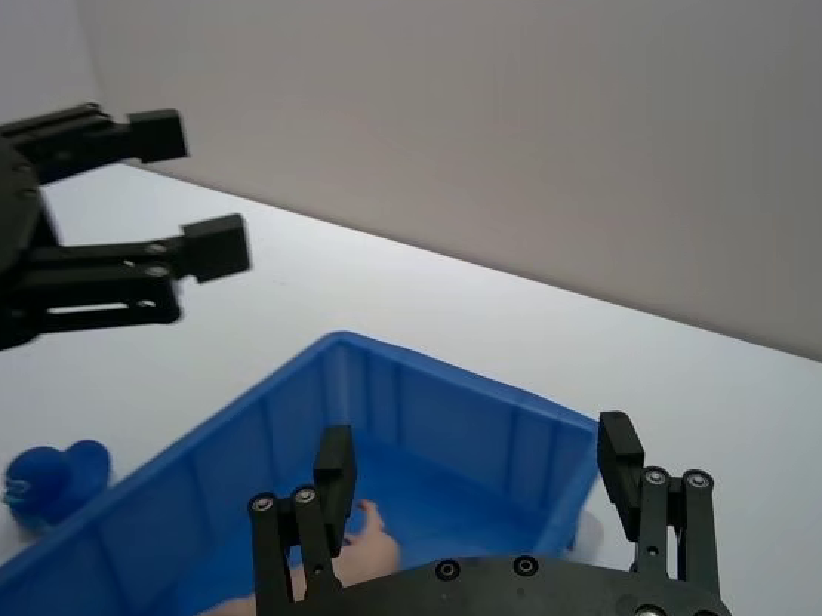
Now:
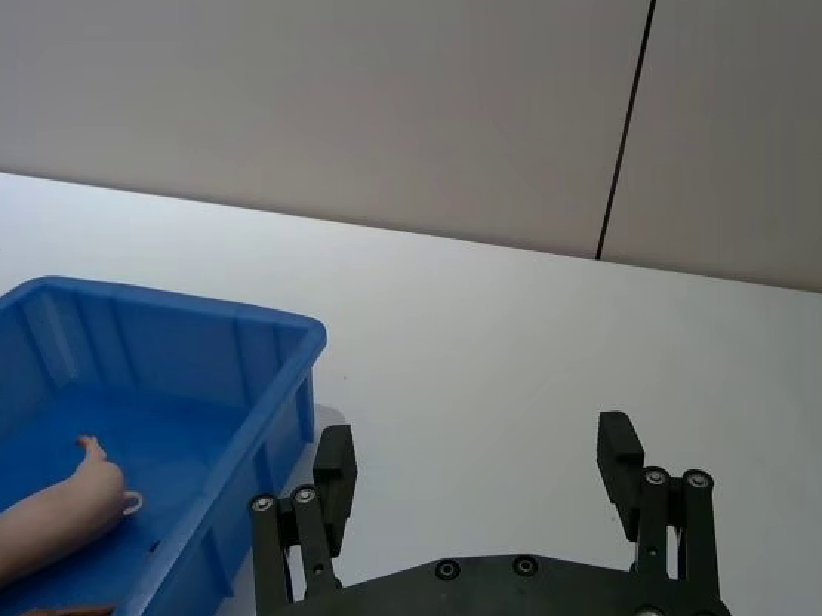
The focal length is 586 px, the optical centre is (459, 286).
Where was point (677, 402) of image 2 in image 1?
out of view
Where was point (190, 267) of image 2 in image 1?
[441, 325]
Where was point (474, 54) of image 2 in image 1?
[770, 140]
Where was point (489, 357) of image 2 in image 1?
[763, 485]
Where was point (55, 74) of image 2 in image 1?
[345, 132]
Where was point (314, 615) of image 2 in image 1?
on the gripper
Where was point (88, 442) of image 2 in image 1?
[369, 507]
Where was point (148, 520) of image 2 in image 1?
hidden
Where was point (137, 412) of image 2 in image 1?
[399, 475]
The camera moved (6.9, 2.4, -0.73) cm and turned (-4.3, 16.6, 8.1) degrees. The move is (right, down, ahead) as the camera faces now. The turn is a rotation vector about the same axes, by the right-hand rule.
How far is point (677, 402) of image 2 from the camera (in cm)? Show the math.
Same point in image 1: out of view, so can't triangulate
Depth by eye: about 38.7 cm
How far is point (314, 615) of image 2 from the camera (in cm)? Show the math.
Same point in image 1: it moves with the camera, so can't triangulate
Depth by eye: about 10.4 cm
